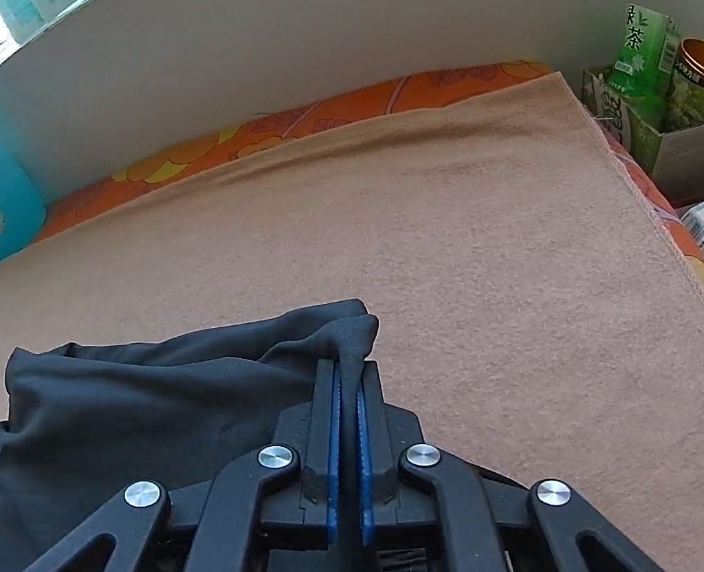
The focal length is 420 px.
[request] Not the pixel distance, the real one: how far is the orange flowered sheet seen at [227, 141] from the pants seen at [172, 388] (cm)? A rough figure will do. Leave out the unit.
[reply] 28
[request] The tin seen at [674, 100] is how far from the camera (cm)? A rough figure will do. Leave out the unit.
[reply] 28
[request] Please report the distance between the lens and the orange flowered sheet seen at [227, 141]. (in cm) A rough figure will do. Leave out the unit.
[reply] 37
[request] Compared with the spot at pixel [280, 53], is the pants seen at [172, 388] farther from the camera? (Y/N)
[reply] N.
[request] Report the depth value at the spot at pixel [38, 495]. (in cm) A rough figure will do. Leave out the unit.
[reply] 16
[request] Given the spot at pixel [476, 32] and the spot at pixel [337, 385], return the one closer to the camera.
[reply] spot at pixel [337, 385]
[request] please estimate depth for the spot at pixel [588, 122]
(in cm) A rough figure will do. Leave out the unit.
[reply] 27
[request] Where along the depth axis is the spot at pixel [42, 156], counting from the camera (cm)? A rough figure will do. Leave out the unit.
[reply] 36
